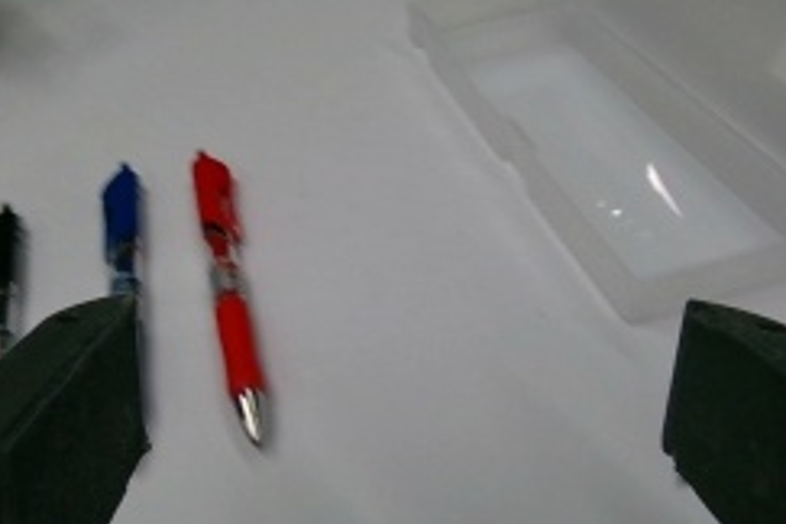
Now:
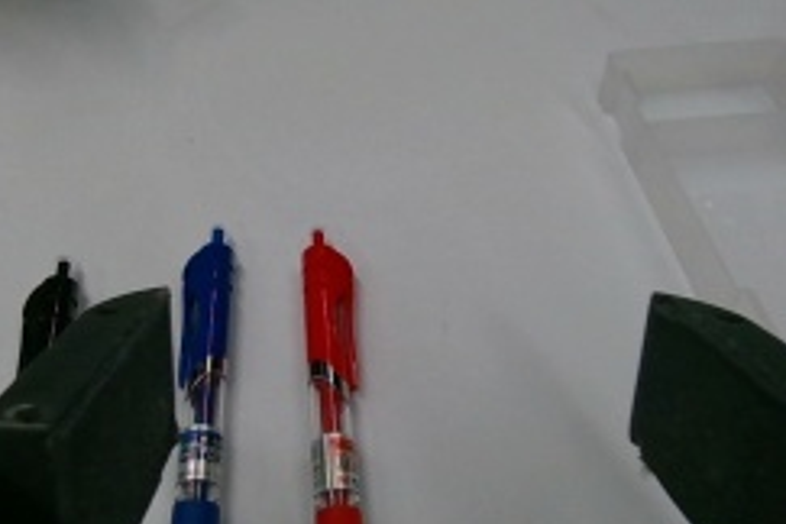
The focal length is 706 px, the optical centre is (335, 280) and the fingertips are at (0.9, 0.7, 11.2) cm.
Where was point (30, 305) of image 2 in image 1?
out of view
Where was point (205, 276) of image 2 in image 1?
[118, 195]
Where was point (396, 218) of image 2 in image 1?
[260, 136]
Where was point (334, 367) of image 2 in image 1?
[219, 223]
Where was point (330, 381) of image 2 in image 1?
[218, 233]
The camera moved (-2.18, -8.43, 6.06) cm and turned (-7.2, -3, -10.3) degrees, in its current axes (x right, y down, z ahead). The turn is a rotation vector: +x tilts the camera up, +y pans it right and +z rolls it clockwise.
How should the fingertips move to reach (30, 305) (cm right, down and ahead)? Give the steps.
In image 1: out of view, so can't triangulate
Estimated depth ≈ 21.6 cm
Right of the camera = (x − centre x) × depth / focal length = (30 − 335) × 21.6 / 706 = -9.3 cm
Down from the camera = (y − centre y) × depth / focal length = (305 − 280) × 21.6 / 706 = 0.8 cm
From the fingertips = (right, down, depth) − fingertips = (-9.3, 0.8, 21.6) − (0.9, 0.7, 11.2) = (-10.2, 0.1, 10.4) cm
If I closed now, would that point be between the fingertips? no
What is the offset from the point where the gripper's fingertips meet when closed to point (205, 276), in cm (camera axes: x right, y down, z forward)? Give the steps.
In image 1: (118, 195)
Lens distortion: small
With the camera's turn undone = (118, 195) rotated by (7.2, 3, 10.3) degrees = (179, 70)
Shift in y = 70 − 276 = -206 px
Pixels from centre = 70 − 280 = -210 px
Depth = (focal length × move down − pixels from centre × move ahead) / shift = (706 × (-8.43) − (-210) × 6.06) / (-206) = (-5951.58 − (-1272.6)) / (-206) = -4678.98 / (-206) = 22.7 cm
Right of the camera = (x − centre x) × depth / focal length = (205 − 335) × 22.7 / 706 = -4.2 cm
Down from the camera = (y − centre y) × depth / focal length = (276 − 280) × 22.7 / 706 = -0.1 cm
From the fingertips = (right, down, depth) − fingertips = (-4.2, -0.1, 22.7) − (0.9, 0.7, 11.2) = (-5.1, -0.8, 11.5) cm
If I closed now, would that point be between the fingertips? no
